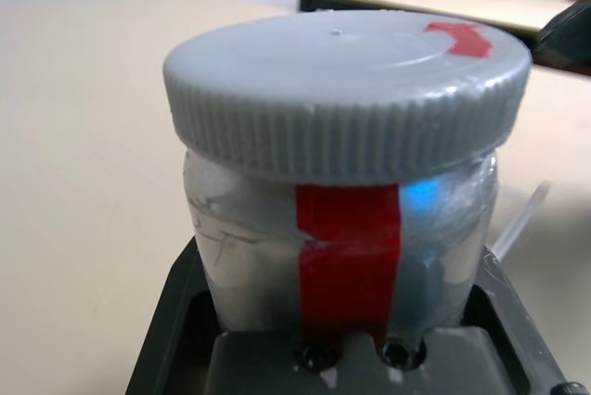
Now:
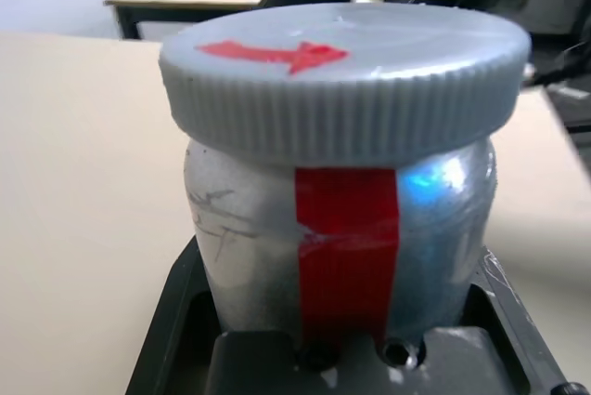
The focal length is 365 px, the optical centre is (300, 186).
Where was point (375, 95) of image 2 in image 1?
moved
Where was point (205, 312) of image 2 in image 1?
on the gripper
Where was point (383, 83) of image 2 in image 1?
moved
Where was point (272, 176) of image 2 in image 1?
moved
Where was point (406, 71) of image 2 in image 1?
moved
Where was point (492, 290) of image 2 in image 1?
on the gripper
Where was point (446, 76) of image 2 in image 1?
moved
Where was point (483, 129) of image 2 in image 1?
on the gripper
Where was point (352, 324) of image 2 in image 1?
on the gripper
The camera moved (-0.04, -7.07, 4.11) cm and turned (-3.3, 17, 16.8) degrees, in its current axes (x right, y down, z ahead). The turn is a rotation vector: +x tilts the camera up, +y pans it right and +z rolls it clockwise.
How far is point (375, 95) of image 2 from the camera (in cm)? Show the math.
Same point in image 1: it moved, so can't triangulate
Depth by eye ≈ 4.9 cm
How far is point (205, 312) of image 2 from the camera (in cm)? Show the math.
Same point in image 1: it moves with the camera, so can't triangulate
Depth by eye ≈ 8.4 cm
